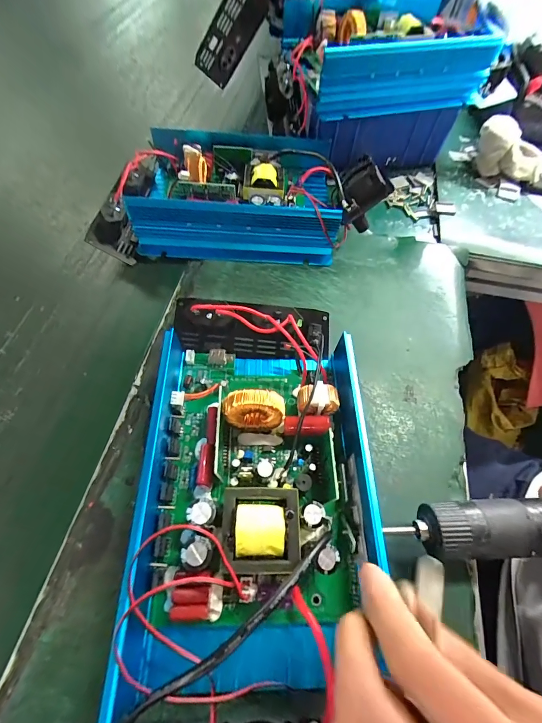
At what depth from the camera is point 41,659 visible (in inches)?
7.71

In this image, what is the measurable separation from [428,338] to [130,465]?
0.294 meters

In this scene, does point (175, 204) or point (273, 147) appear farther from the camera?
point (273, 147)

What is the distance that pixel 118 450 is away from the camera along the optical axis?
262 mm

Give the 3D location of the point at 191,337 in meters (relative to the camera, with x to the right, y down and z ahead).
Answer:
(-0.072, -0.022, 0.302)

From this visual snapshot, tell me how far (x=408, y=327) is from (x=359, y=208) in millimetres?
126

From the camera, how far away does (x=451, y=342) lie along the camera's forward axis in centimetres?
33.1

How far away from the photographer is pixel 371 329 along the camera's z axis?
0.334 meters

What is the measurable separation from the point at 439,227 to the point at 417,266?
3.13 inches

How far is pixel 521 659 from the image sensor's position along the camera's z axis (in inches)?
11.60

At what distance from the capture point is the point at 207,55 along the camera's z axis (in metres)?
0.480

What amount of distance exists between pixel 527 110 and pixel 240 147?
380mm

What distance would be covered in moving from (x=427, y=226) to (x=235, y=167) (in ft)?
0.793

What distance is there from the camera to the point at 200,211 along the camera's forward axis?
0.329 meters

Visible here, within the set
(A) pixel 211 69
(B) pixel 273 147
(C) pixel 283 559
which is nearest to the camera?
(C) pixel 283 559

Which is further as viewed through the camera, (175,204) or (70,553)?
(175,204)

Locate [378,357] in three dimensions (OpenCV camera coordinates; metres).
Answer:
(0.102, -0.003, 0.319)

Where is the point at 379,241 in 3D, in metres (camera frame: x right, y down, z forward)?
(0.128, -0.142, 0.395)

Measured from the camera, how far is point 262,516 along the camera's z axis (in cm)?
19.6

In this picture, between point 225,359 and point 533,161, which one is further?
point 533,161

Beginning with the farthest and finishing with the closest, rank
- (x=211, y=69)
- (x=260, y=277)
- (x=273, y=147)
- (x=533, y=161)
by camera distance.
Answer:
(x=211, y=69) → (x=533, y=161) → (x=273, y=147) → (x=260, y=277)

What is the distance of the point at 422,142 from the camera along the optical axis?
464 mm

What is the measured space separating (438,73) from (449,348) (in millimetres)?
313
